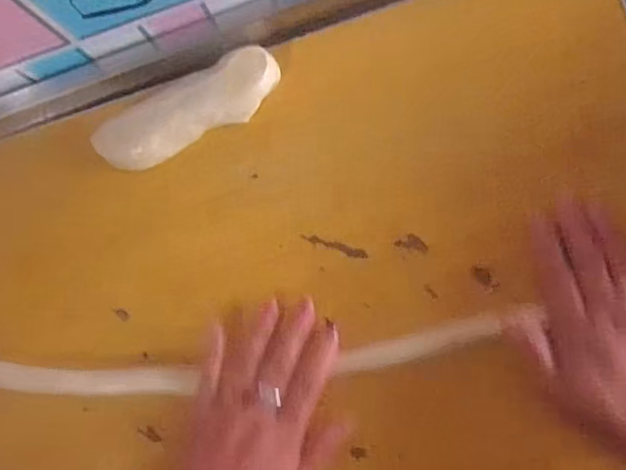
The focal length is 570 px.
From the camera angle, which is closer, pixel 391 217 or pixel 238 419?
pixel 238 419

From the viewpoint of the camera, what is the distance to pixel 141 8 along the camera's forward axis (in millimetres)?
396

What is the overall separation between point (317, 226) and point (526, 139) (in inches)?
6.58

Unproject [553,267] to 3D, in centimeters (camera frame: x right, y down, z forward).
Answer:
(16.7, 2.3, 39.3)

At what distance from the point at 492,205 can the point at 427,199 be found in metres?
0.047

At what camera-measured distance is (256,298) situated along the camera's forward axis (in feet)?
1.407

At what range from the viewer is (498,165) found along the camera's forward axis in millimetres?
418

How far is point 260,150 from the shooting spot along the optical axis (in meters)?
0.441

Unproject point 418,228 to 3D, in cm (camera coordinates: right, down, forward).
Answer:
(7.9, -0.5, 42.6)

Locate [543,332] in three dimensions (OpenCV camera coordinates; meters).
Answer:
(0.155, 0.066, 0.380)

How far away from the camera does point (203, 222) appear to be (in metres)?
0.444

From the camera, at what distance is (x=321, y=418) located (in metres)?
0.402

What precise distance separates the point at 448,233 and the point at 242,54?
202 millimetres

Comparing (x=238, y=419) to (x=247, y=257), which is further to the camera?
(x=247, y=257)

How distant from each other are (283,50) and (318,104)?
0.052 metres

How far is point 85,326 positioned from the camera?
0.455 metres

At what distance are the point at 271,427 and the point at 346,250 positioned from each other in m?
0.138

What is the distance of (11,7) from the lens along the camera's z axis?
1.162ft

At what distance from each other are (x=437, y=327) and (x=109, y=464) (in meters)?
0.276

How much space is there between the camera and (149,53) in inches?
17.61
